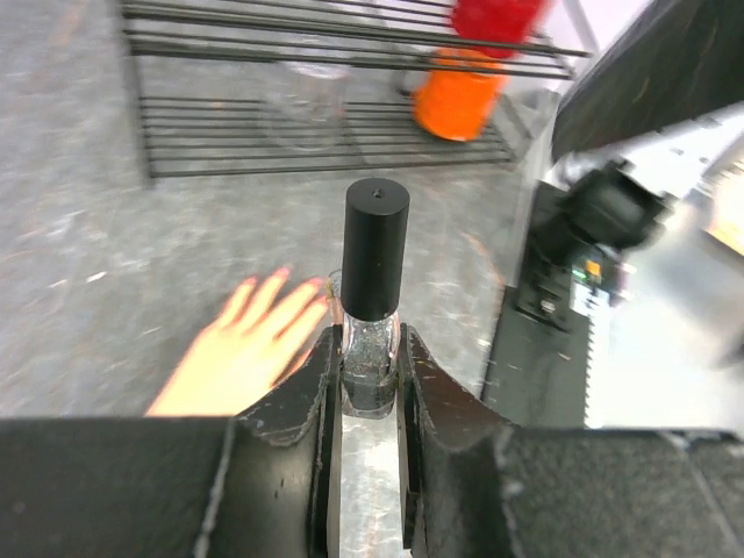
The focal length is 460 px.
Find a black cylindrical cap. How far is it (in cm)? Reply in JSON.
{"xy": [378, 202], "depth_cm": 10.1}
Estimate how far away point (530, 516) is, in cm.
3.9
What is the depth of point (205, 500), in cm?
3.6
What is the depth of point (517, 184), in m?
0.59
